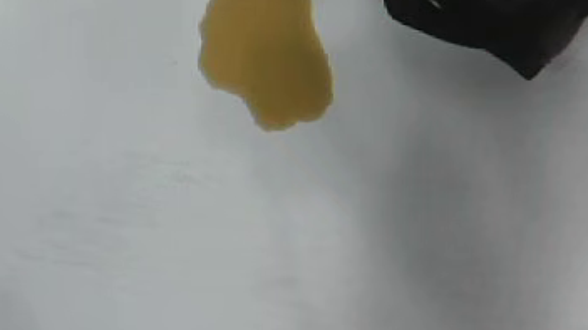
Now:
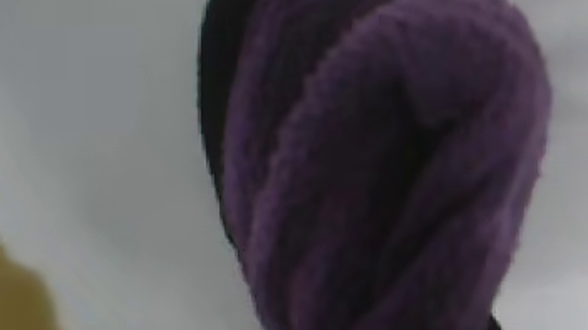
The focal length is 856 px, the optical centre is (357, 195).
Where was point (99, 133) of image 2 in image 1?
out of view
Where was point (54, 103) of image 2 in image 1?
out of view
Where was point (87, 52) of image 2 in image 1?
out of view
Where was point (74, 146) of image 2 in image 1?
out of view
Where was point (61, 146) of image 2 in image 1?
out of view
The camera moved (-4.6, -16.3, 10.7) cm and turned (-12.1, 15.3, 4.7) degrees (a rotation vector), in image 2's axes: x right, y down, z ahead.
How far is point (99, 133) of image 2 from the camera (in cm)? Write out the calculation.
Same point in image 1: out of view, so can't triangulate
Depth by eye ≈ 17.6 cm
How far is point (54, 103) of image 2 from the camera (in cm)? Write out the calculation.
Same point in image 1: out of view, so can't triangulate
Depth by eye ≈ 17.7 cm
